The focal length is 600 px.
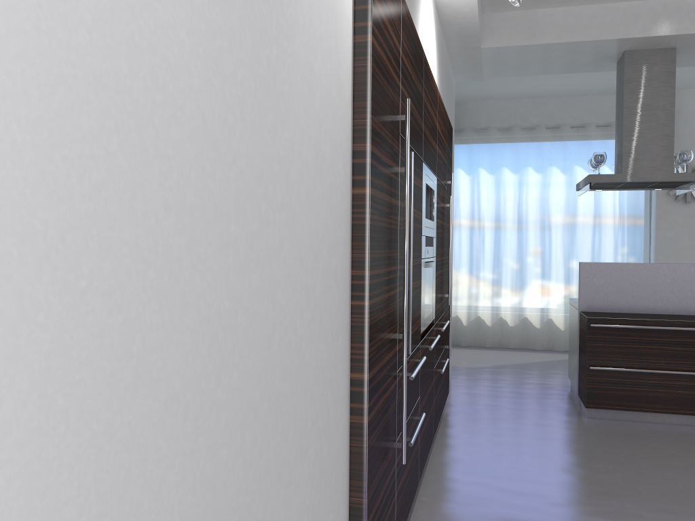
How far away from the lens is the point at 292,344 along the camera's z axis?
1.41 metres

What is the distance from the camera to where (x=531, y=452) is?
421 cm

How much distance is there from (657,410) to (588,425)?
1.92ft

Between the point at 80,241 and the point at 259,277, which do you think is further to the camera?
the point at 259,277

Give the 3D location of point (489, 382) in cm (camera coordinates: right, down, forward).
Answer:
(150, 129, 636)

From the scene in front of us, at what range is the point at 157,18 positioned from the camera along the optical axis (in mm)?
837

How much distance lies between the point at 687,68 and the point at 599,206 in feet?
6.57

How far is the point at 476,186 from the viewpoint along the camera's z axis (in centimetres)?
855

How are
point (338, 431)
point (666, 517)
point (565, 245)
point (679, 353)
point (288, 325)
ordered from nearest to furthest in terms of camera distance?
point (288, 325) → point (338, 431) → point (666, 517) → point (679, 353) → point (565, 245)

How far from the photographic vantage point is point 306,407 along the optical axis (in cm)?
153

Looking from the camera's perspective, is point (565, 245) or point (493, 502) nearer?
point (493, 502)

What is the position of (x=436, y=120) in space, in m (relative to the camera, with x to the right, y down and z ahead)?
(0.58, -0.92, 3.97)

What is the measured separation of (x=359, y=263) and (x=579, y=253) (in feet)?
23.0

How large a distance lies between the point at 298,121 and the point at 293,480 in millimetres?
858

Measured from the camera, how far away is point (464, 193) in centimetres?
858

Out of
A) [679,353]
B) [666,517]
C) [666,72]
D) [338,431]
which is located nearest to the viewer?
[338,431]

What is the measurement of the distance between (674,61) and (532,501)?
13.4 ft

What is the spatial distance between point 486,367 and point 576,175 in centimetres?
305

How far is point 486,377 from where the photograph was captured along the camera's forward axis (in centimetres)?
660

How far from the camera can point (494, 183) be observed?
844cm

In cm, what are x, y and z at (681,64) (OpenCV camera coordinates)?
(320, -188, 577)

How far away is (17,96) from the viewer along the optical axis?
23.5 inches

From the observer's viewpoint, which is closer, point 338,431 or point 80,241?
point 80,241
